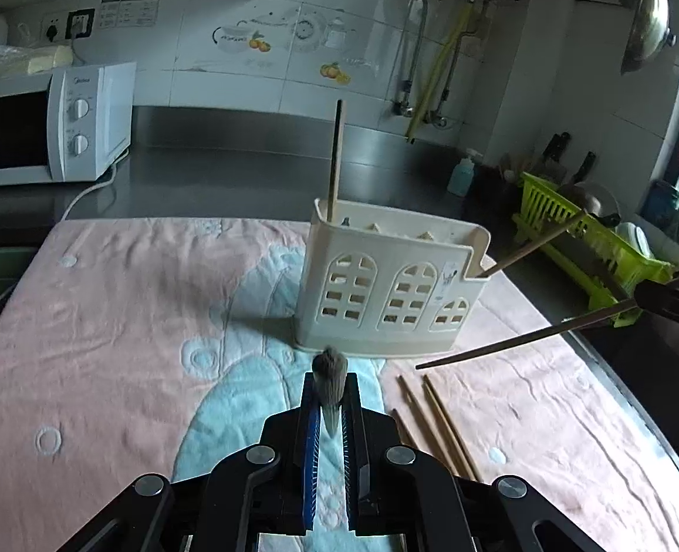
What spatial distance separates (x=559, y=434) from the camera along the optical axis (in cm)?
33.4

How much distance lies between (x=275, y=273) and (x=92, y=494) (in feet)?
1.145

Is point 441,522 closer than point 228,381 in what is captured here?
Yes

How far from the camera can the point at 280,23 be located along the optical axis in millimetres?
847

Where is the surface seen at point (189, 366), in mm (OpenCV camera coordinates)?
(-141, 84, 312)

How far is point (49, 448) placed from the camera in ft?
0.631

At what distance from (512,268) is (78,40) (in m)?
1.289

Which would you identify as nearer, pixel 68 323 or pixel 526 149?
pixel 68 323

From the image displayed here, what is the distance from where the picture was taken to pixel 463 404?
0.351 metres

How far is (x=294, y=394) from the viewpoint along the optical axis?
31.7 centimetres

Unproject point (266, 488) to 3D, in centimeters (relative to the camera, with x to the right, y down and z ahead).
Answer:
(-1.6, 4.7, 6.9)

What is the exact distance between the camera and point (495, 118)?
1049 millimetres

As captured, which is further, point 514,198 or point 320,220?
point 514,198

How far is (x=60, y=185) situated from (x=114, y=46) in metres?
0.467

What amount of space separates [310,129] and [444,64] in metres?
0.503

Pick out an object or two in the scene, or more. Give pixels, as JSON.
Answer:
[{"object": "white microwave", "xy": [36, 130]}]

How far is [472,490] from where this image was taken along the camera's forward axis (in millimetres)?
66

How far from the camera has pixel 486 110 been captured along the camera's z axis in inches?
42.48
